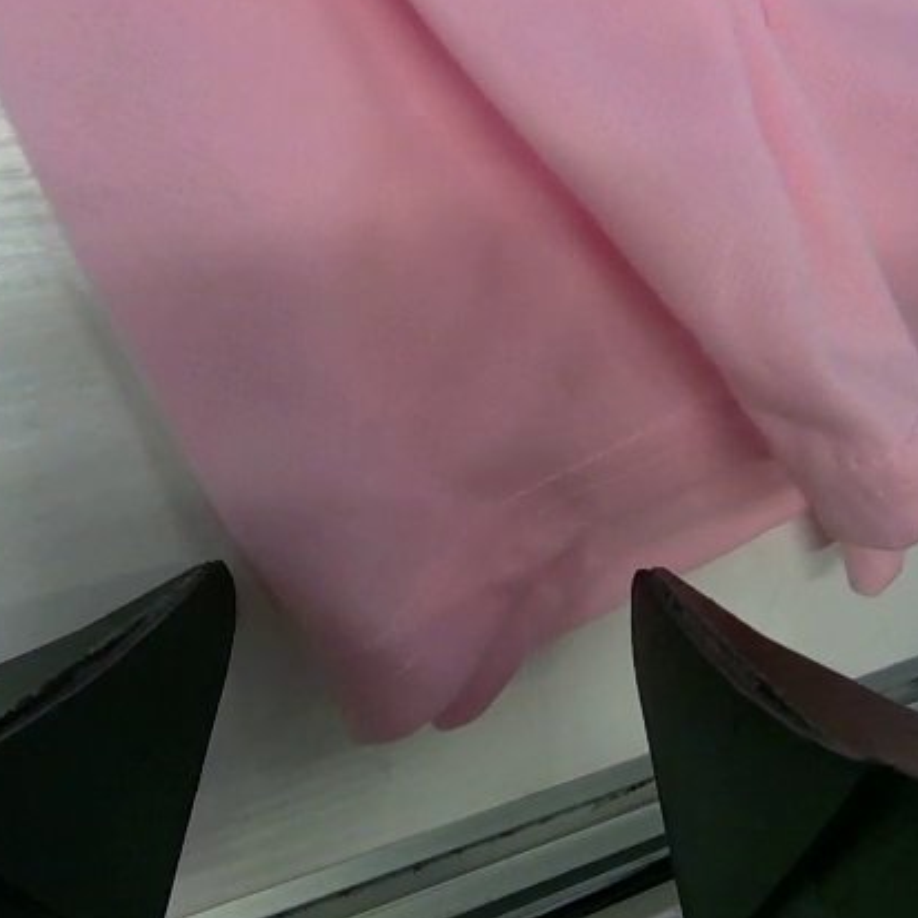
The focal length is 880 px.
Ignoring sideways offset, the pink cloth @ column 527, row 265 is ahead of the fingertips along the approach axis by 0.05 metres.
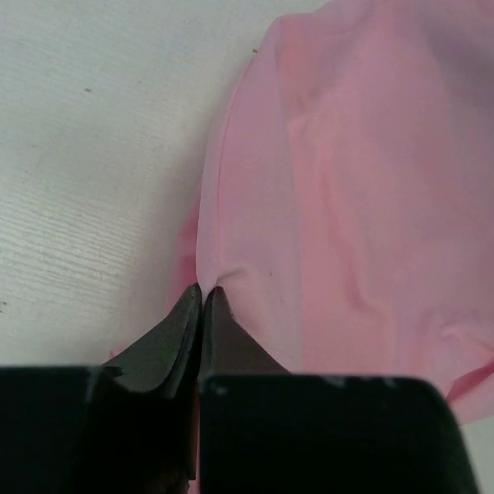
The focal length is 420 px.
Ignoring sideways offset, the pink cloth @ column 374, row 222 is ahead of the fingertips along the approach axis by 0.13 metres.
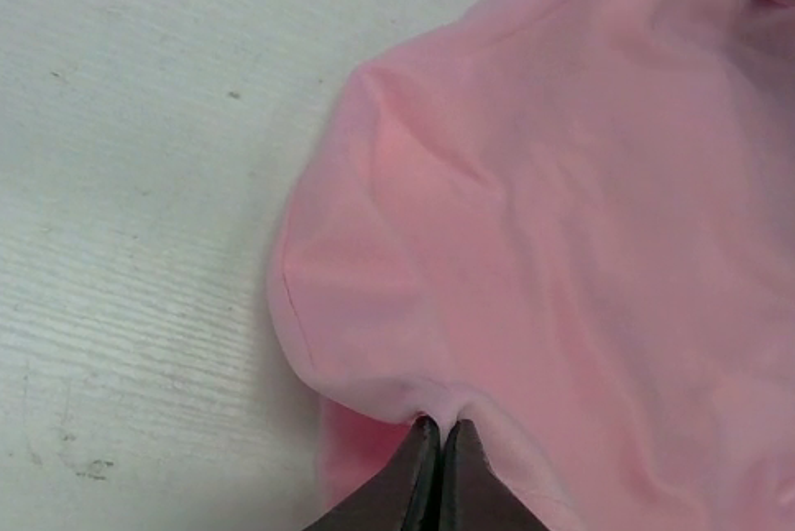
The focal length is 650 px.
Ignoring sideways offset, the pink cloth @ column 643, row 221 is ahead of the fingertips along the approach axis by 0.15 metres.
